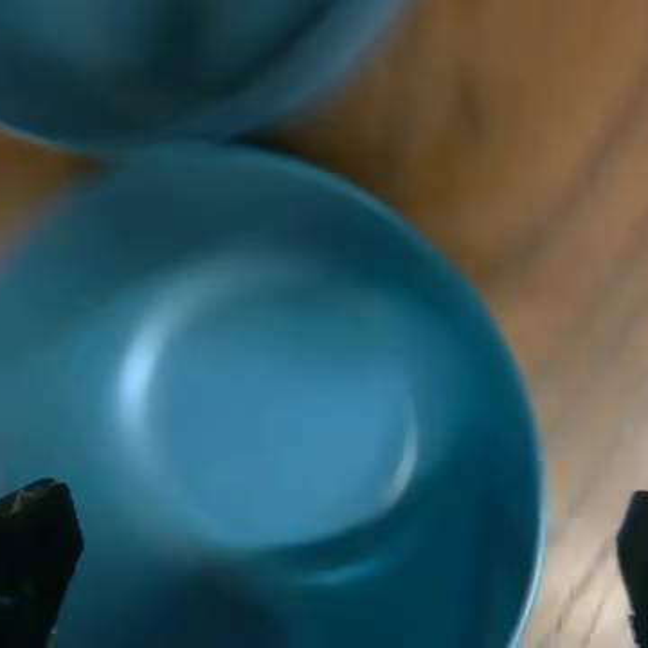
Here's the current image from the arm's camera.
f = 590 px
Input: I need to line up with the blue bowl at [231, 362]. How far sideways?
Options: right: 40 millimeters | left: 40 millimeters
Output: left: 40 millimeters
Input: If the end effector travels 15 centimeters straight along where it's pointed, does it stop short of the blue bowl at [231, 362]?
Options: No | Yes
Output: No
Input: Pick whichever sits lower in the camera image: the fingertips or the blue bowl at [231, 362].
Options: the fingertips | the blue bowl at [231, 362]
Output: the fingertips
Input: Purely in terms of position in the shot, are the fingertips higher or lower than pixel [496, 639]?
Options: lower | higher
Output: higher
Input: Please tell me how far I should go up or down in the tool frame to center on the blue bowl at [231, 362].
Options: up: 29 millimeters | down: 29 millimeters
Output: down: 29 millimeters
